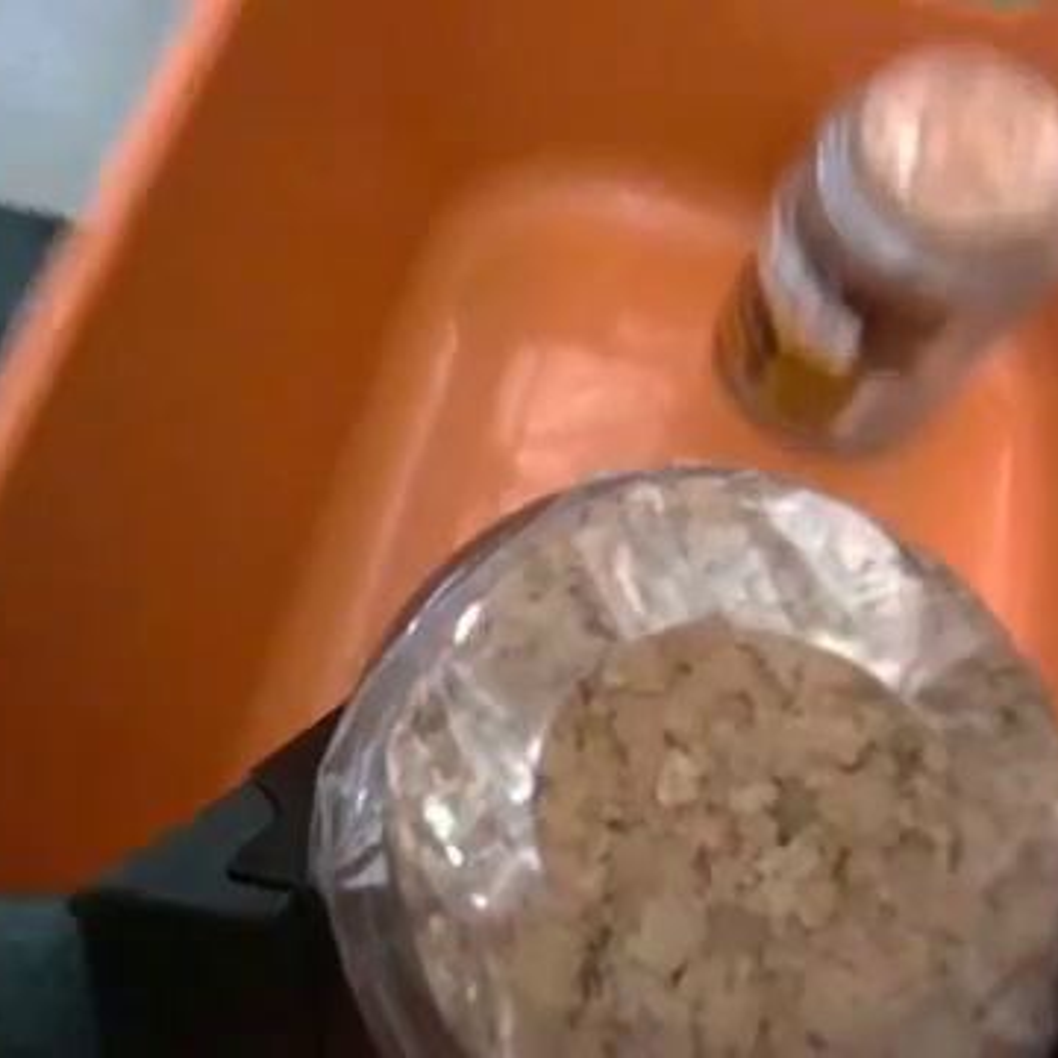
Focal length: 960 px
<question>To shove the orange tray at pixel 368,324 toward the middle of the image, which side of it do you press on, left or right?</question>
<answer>left</answer>
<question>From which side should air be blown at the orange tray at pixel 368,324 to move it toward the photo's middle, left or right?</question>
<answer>left</answer>
